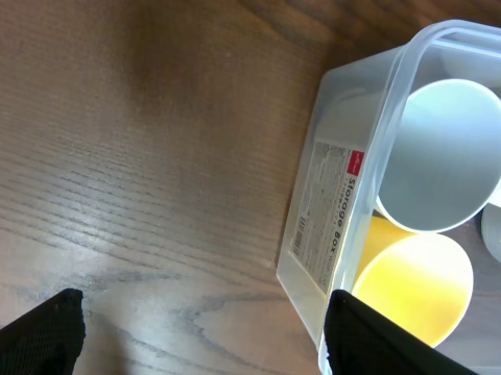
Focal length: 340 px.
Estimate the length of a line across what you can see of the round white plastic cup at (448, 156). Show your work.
Actual span: about 7.7 cm
Edge pixels: (426, 231), (471, 81)
Apparent span = sqrt((471 - 426)^2 + (231 - 81)^2) = 157 px
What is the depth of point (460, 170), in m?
0.19
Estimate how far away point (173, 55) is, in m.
0.22
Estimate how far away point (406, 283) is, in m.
0.21
